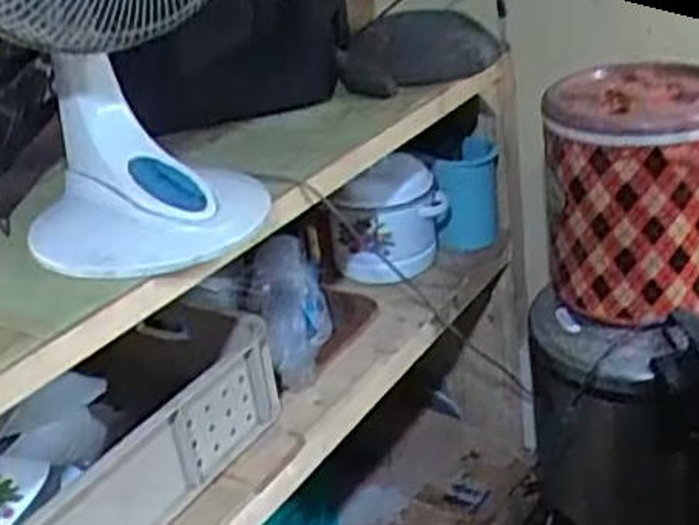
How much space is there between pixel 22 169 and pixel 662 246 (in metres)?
0.84

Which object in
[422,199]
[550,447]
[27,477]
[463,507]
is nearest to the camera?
[27,477]

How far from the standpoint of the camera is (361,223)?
56.11 inches

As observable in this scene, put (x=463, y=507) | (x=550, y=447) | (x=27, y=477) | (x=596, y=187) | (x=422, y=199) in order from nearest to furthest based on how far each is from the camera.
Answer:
(x=27, y=477) < (x=596, y=187) < (x=550, y=447) < (x=422, y=199) < (x=463, y=507)

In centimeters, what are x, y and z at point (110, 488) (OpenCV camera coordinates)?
(-25.1, 23.7, 93.1)

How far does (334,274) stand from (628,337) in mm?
475

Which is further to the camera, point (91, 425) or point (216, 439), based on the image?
point (91, 425)

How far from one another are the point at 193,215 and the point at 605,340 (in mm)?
654

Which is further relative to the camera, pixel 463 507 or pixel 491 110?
pixel 463 507

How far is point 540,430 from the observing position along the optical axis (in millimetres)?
1344

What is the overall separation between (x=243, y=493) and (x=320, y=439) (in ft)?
0.48

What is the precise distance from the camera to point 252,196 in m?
0.97

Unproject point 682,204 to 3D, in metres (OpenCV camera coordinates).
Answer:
(0.449, -0.078, 1.168)

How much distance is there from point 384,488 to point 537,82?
82.0 cm

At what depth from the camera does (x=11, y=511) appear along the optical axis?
35.70 inches

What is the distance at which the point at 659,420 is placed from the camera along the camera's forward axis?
1128mm

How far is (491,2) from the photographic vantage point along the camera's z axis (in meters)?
1.86

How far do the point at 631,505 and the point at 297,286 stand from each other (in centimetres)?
60.4

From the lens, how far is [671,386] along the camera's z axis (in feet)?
3.67

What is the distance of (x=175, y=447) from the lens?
100.7 centimetres

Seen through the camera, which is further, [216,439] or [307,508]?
[307,508]

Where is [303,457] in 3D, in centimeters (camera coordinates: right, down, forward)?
(-6.0, 25.2, 113.5)

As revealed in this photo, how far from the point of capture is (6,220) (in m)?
0.99
